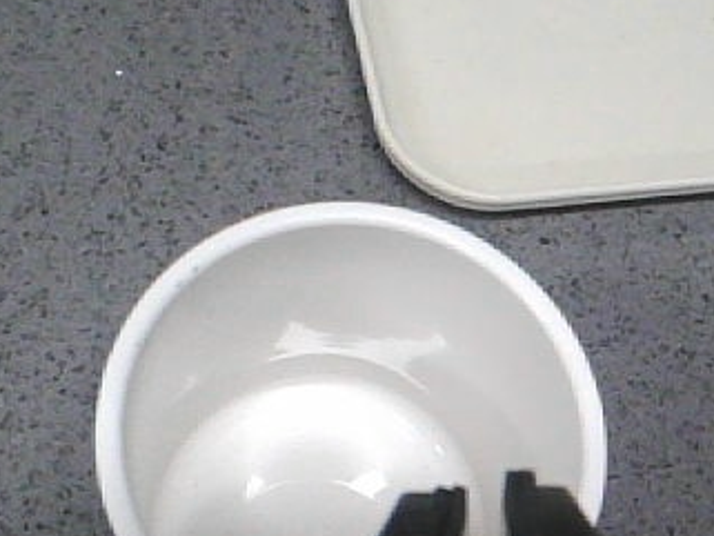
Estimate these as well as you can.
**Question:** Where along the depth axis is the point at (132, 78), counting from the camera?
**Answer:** 33.5 centimetres

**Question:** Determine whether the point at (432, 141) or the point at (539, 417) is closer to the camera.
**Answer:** the point at (539, 417)

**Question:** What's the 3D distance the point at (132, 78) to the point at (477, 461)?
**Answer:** 15.8 centimetres

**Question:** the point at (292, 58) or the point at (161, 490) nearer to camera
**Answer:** the point at (161, 490)

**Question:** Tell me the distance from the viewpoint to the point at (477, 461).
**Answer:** 25.8 centimetres

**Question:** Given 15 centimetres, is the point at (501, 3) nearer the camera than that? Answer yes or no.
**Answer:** no

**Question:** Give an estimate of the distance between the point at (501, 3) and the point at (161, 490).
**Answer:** 20.2 centimetres

